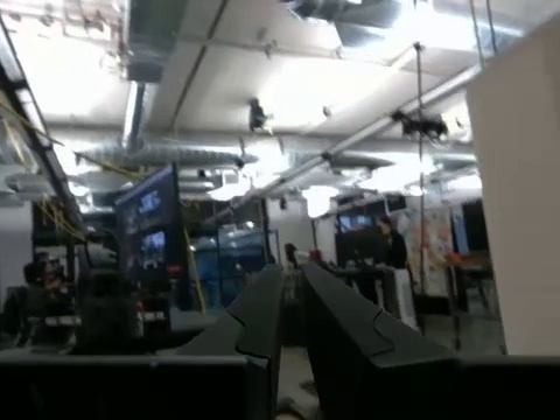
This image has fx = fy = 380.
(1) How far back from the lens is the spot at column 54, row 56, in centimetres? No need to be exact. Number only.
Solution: 295
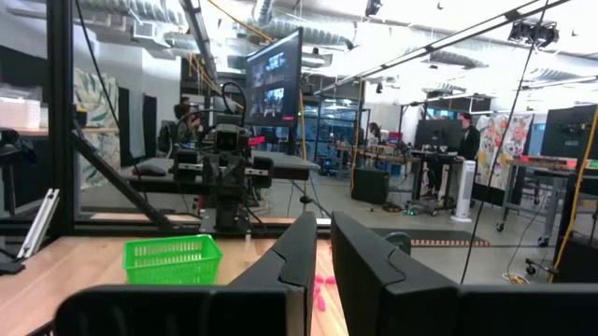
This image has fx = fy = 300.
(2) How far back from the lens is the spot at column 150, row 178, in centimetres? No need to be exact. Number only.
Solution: 108
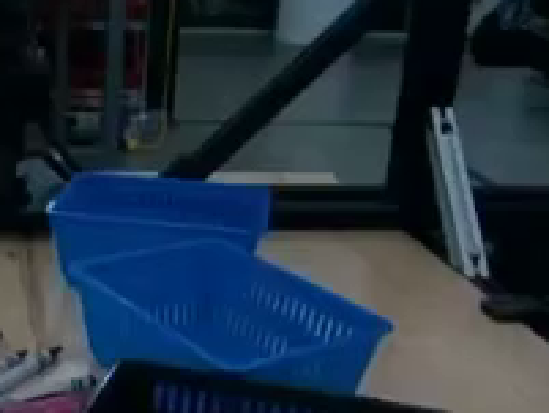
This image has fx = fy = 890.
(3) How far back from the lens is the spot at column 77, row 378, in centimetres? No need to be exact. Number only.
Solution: 49
